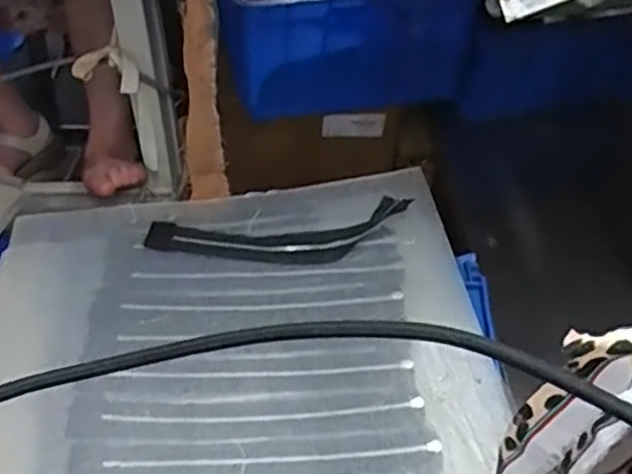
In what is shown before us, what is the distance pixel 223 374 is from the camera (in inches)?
24.42

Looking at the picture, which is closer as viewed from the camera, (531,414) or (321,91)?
(531,414)

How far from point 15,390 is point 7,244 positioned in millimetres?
563

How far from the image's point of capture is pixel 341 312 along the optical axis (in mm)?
668

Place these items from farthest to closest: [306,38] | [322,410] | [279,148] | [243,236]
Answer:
1. [279,148]
2. [306,38]
3. [243,236]
4. [322,410]

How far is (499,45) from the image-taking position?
1.104m

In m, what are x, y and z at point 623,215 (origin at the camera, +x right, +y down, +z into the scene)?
(0.566, -0.039, 1.301)

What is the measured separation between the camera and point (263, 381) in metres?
0.616

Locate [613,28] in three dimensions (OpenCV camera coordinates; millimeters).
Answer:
(471, -332, 1119)

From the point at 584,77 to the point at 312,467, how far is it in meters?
0.871

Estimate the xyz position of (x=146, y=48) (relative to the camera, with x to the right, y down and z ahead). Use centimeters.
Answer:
(-20.4, -22.7, 82.4)

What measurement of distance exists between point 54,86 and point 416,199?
88.4cm

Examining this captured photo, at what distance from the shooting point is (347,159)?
125.5cm

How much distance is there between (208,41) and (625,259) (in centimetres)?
100.2

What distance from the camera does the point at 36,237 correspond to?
73.4cm

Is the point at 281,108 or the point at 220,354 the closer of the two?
the point at 220,354

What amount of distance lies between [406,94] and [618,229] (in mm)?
488

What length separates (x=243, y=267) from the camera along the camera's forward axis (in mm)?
703

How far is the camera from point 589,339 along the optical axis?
31.1 cm

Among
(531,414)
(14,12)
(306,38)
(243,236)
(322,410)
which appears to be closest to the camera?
(531,414)

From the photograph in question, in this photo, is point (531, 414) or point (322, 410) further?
point (322, 410)

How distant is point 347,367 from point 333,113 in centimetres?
64.0

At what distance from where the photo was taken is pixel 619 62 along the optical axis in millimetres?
1162
